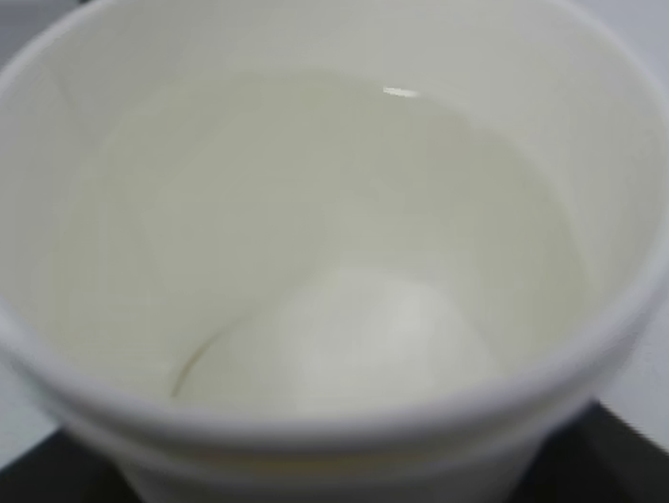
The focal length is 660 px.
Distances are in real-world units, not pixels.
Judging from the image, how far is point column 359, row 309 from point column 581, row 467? A straight line from point column 359, row 309 to point column 581, row 467 would be 0.069 m long.
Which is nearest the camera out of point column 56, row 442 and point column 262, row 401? Looking at point column 56, row 442 and point column 262, row 401, the camera sits closer to point column 56, row 442.
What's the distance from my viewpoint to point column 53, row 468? Relative to the camera, point column 53, row 468 sits at a depth of 0.079 m.
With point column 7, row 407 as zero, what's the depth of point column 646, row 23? Subtracting the depth of point column 7, row 407 from that of point column 646, row 23 gives 0.145 m.
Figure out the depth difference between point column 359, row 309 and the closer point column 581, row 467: Relative to point column 581, row 467, point column 359, row 309 is further back by 0.063 m.
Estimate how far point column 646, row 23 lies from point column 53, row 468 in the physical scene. Straight-line distance, point column 53, row 468 to point column 646, row 23: 0.301 m.
